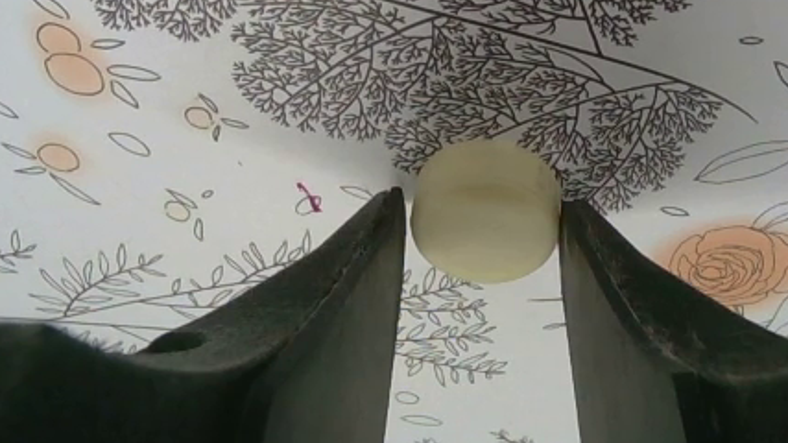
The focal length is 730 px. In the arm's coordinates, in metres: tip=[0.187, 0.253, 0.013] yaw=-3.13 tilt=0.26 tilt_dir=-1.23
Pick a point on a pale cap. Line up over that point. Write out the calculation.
Pale cap: at (484, 213)
Spot straight below the gripper: (480, 210)
Offset right in the image ≈ 0.001 m
Offset up in the image ≈ 0.009 m
Image right, in the arm's axes = (cos(yaw), sin(yaw)) = (cos(-3.13), sin(-3.13)) = (-1.000, -0.012)
Image up, in the arm's axes = (-sin(yaw), cos(yaw)) = (0.012, -1.000)
Move = offset right × image right + offset up × image up = 0.001 × (-1.000, -0.012) + 0.009 × (0.012, -1.000) = (-0.001, -0.009) m
New position = tip + move = (0.187, 0.253) + (-0.001, -0.009) = (0.186, 0.244) m
Length of the move = √((-0.001)² + (-0.009)²) = 0.009 m
Lined up before moving (within 0.02 m)? 0.009 < 0.02, so yes
